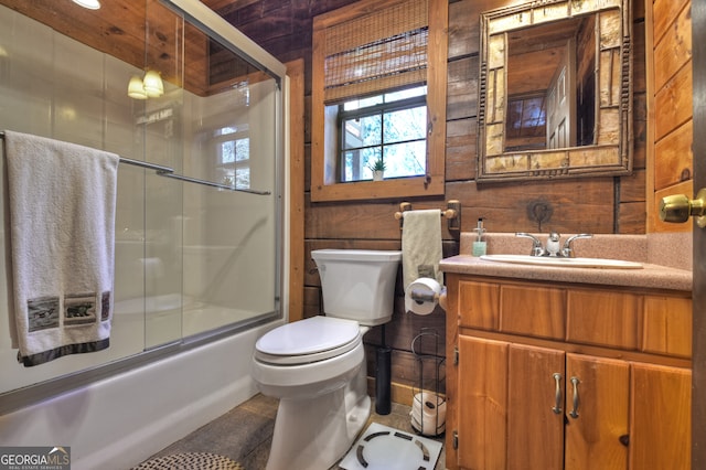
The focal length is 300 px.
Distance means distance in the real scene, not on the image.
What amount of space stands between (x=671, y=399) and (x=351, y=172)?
1.52m

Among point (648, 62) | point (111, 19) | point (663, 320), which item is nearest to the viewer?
point (663, 320)

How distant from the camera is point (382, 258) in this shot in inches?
53.5

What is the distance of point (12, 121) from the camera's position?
1.26 m

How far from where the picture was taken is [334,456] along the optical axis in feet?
3.62

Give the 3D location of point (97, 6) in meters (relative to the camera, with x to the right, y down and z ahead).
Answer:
(-1.32, -1.18, 1.54)

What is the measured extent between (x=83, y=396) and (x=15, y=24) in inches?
64.7

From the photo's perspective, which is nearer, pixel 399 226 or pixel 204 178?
pixel 399 226

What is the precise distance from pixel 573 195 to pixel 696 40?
2.93 ft

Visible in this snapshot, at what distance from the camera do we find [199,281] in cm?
189

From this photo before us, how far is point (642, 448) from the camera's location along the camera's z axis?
745mm

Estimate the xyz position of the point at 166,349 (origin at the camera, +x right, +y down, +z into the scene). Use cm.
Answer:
(-78, 48, 125)

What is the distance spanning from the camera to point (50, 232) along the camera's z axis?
877 mm

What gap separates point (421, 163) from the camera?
5.14ft

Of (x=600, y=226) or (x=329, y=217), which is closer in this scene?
(x=600, y=226)

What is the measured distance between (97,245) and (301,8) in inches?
67.5

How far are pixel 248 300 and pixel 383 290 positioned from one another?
0.90m

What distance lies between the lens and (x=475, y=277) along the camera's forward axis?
93cm

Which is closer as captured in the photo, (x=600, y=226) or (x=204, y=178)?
(x=600, y=226)

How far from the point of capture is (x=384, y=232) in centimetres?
157

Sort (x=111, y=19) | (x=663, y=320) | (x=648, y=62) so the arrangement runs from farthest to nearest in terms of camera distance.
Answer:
1. (x=111, y=19)
2. (x=648, y=62)
3. (x=663, y=320)

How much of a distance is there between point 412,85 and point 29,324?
1731 millimetres

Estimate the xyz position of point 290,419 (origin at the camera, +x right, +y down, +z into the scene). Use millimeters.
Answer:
(-222, 658, 1061)
